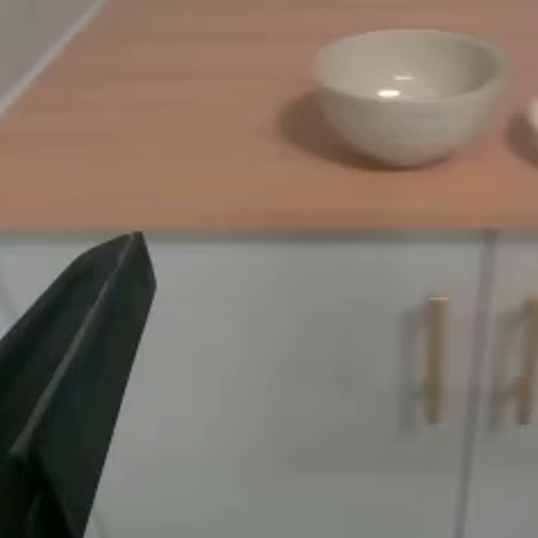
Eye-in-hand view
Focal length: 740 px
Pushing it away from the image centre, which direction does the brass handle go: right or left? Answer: right
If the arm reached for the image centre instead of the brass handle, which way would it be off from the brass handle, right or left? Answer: left
